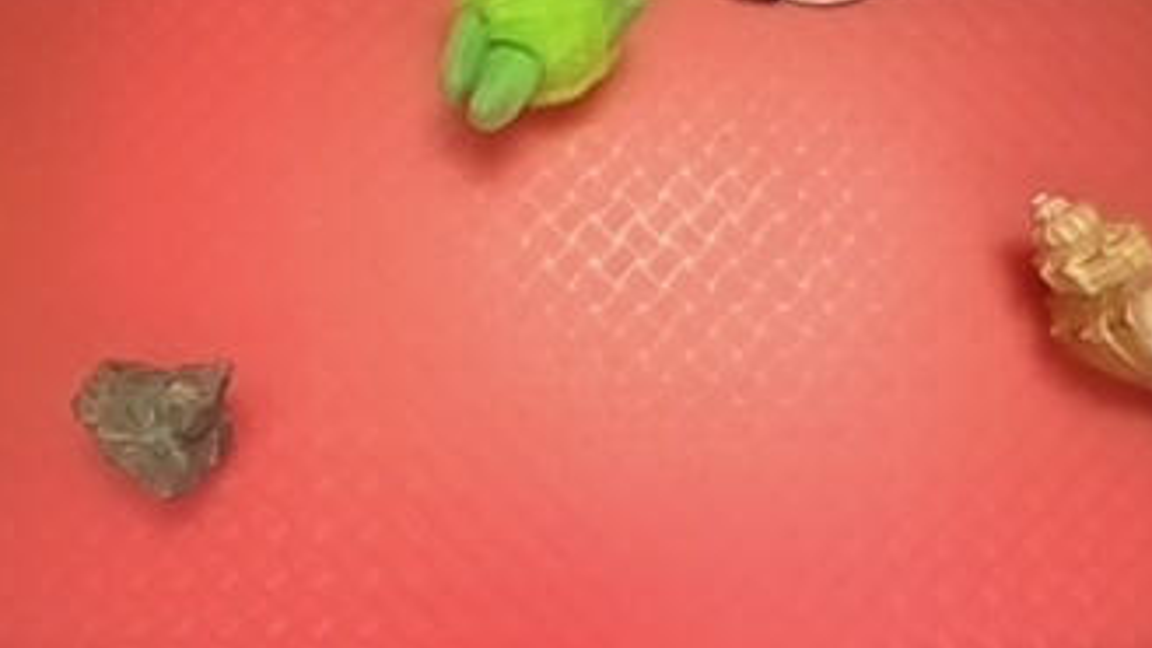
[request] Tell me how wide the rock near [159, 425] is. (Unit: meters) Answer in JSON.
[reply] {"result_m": 0.032}
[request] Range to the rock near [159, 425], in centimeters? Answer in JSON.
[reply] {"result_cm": 25.7}
